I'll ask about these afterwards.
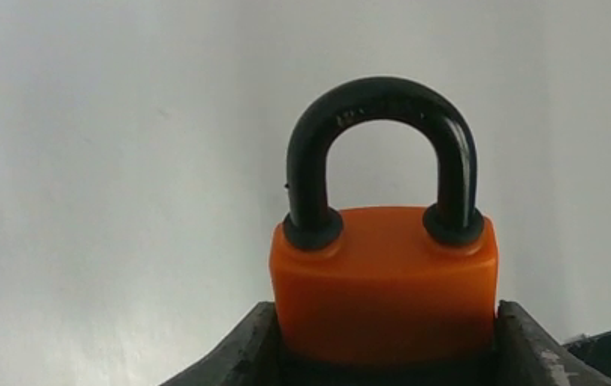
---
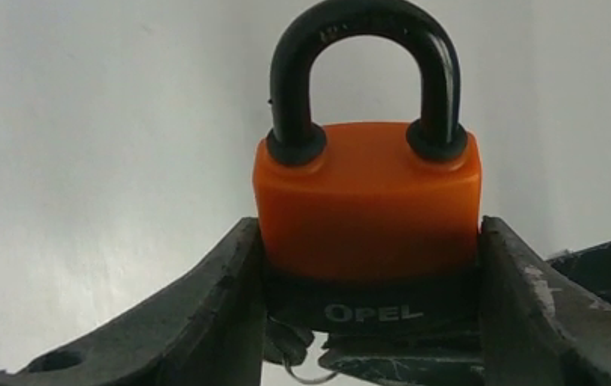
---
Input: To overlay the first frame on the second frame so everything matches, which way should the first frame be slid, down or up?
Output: Up
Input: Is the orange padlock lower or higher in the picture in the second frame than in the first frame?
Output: Higher
